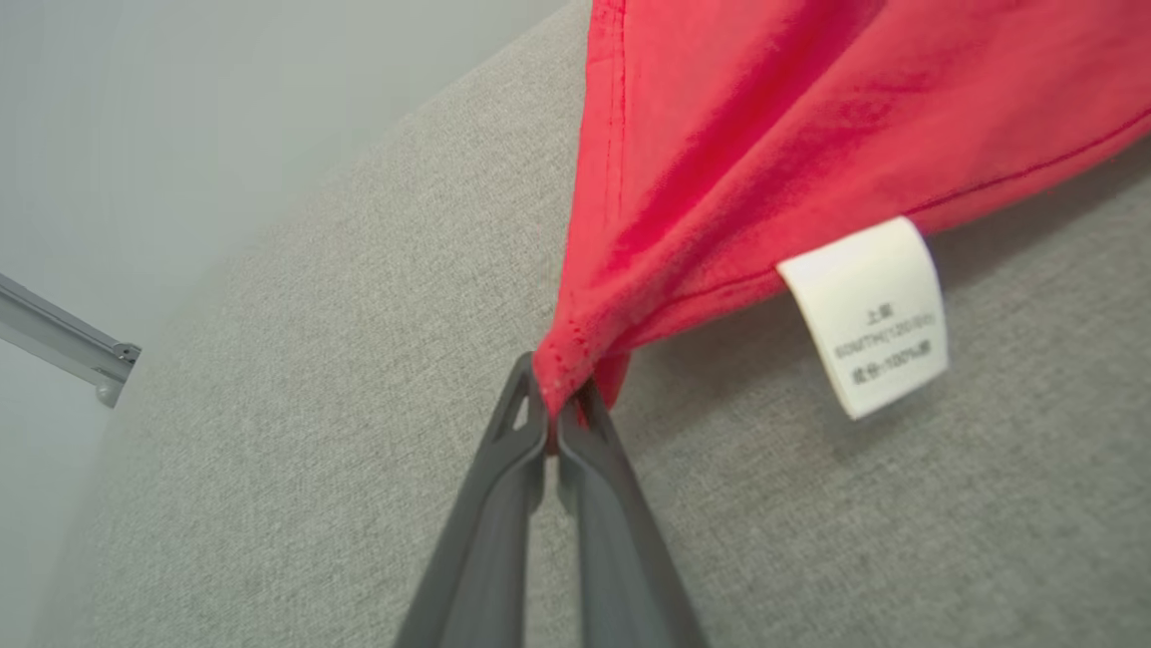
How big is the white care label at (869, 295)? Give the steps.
Real size ≈ 3.1 cm
Opposite edges: (843, 238), (913, 390)
Size in the image = √((913 − 843)² + (390 − 238)²) = 167 px
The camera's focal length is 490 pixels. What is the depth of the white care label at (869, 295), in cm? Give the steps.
Depth = focal length × real size ÷ size in the image = 490 × 3.1 ÷ 167 = 9.1 cm
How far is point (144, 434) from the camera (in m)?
0.266
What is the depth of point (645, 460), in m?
0.124
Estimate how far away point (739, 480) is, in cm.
11.2
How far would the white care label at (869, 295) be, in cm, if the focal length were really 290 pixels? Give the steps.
Depth = focal length × real size ÷ size in the image = 290 × 3.1 ÷ 167 = 5.4 cm
